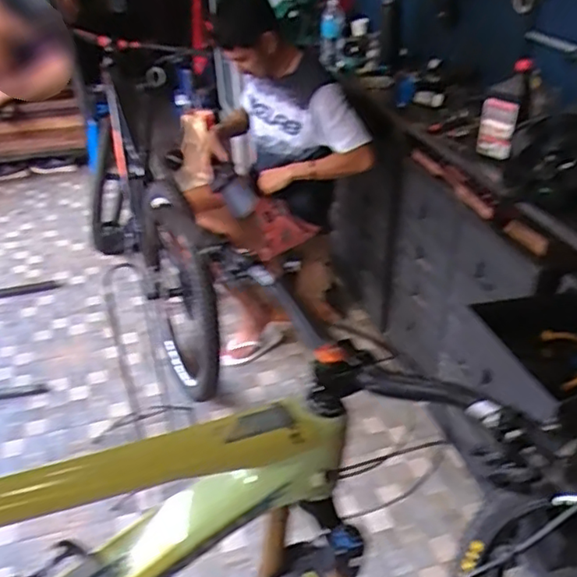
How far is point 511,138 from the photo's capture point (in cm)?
145.0

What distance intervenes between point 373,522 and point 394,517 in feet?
0.339

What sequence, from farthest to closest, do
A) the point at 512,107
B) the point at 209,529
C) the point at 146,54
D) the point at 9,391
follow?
1. the point at 146,54
2. the point at 9,391
3. the point at 512,107
4. the point at 209,529

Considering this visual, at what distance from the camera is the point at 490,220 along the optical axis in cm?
147.2

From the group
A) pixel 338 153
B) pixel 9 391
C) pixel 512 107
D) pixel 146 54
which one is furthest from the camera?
pixel 146 54

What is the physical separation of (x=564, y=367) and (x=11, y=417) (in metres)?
1.665

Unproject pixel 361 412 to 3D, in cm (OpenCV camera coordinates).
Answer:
(22.6, 38.5, 184.6)

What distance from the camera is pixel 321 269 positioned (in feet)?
7.668

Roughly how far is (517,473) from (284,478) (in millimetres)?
254

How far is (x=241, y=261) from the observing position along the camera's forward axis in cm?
77.7

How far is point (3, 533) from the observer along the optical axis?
155.2cm

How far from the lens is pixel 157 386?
2052 millimetres

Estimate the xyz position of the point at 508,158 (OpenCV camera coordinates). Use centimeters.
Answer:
(54.6, -32.2, 147.6)

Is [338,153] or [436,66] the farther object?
[436,66]

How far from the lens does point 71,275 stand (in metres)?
2.658

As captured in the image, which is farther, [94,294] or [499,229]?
[94,294]

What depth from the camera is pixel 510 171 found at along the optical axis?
4.558ft

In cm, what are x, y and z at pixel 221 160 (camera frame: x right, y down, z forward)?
(-23.0, -44.3, 205.6)

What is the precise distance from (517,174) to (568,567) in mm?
873

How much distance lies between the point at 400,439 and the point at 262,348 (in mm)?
612

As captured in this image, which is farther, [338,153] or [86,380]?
[86,380]

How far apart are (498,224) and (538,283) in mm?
223

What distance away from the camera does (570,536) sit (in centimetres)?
126.0
